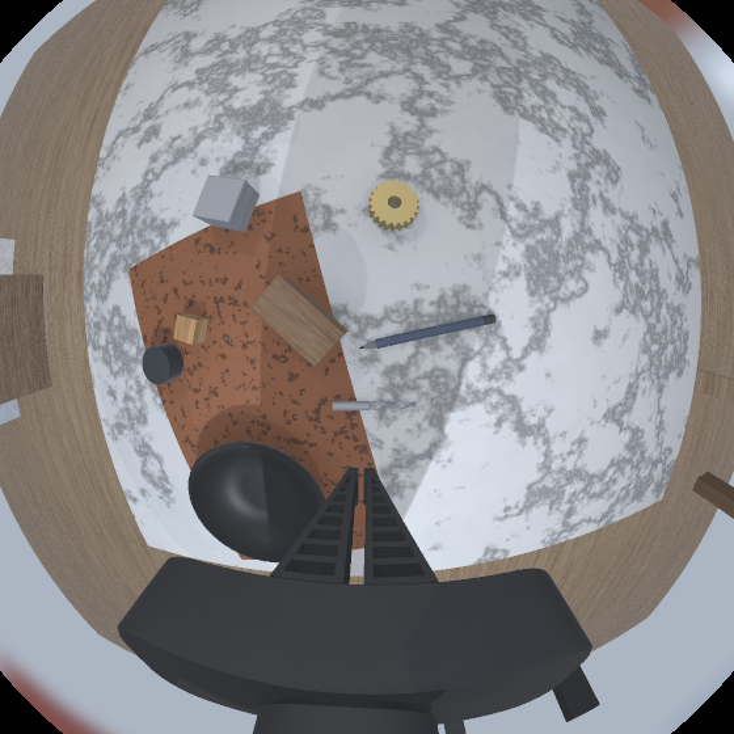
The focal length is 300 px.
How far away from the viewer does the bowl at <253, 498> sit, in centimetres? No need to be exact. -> 33 centimetres
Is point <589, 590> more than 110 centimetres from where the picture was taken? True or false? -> true
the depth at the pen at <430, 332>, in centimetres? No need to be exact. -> 28 centimetres
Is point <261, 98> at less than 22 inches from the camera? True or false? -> true
